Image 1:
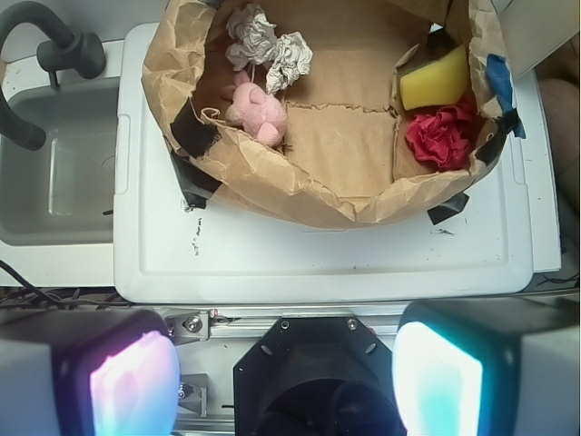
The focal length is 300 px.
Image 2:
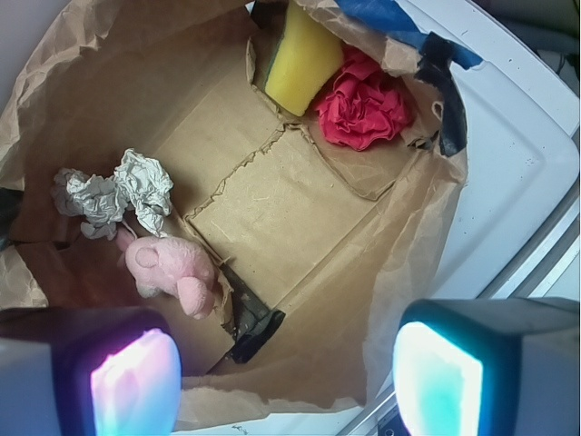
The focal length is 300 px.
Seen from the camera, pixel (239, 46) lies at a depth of 22.8 cm.
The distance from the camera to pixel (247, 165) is 22.3 cm.
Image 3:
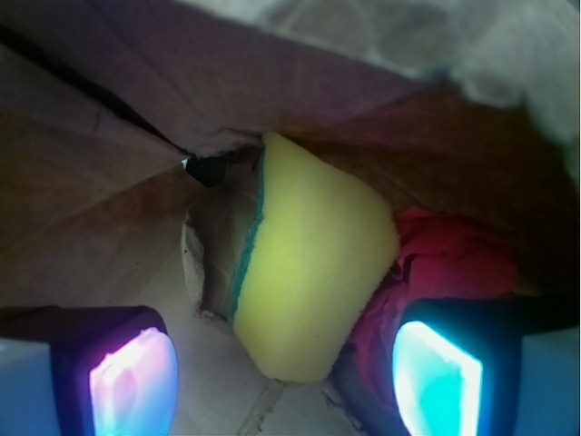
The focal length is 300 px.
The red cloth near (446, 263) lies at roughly 7.1 cm from the camera.
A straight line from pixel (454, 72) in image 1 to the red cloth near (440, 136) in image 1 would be 5.4 cm long.
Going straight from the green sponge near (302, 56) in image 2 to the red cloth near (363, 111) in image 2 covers 5.2 cm.
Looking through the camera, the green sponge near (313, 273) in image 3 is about 7.4 cm away.
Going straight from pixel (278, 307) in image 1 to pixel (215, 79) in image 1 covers 23.0 cm.
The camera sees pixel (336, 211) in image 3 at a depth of 7.5 cm.
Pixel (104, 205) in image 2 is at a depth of 18.6 cm.
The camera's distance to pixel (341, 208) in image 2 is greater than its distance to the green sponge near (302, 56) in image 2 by 3.2 cm.
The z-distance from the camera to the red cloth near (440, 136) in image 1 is 26.0 cm.
